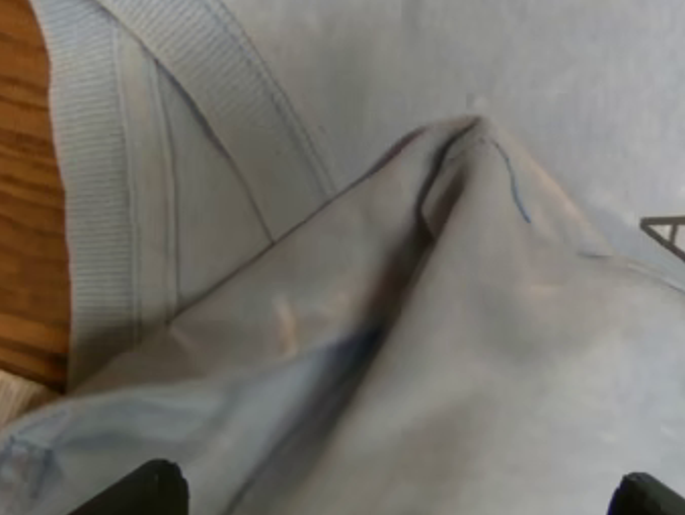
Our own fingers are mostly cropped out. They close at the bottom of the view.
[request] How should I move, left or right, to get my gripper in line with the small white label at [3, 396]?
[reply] Easy: left.
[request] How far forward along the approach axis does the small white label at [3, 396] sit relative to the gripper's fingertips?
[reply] Approximately 1.9 inches.
